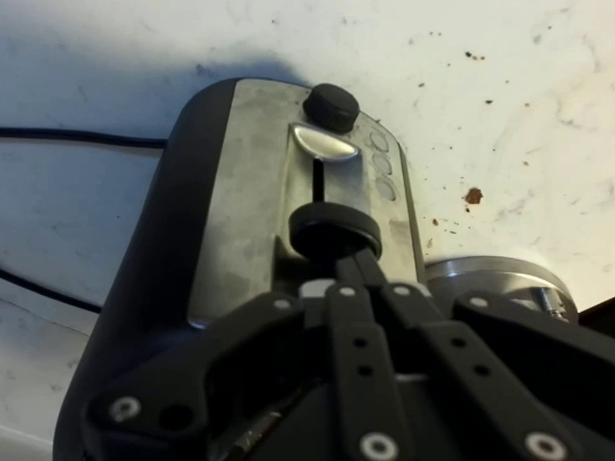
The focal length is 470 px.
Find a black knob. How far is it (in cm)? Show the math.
Pixel: (332, 107)
Edges: (308, 98), (356, 118)
Span in pixels = √((356 - 308)² + (118 - 98)²) = 52 px
True span ≈ 2.7 cm
Depth = focal length · true span / span in pixels = 470 · 2.7 / 52 = 24.4 cm
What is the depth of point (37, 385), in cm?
43.7
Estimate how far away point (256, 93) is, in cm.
24.7
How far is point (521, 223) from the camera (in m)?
0.338
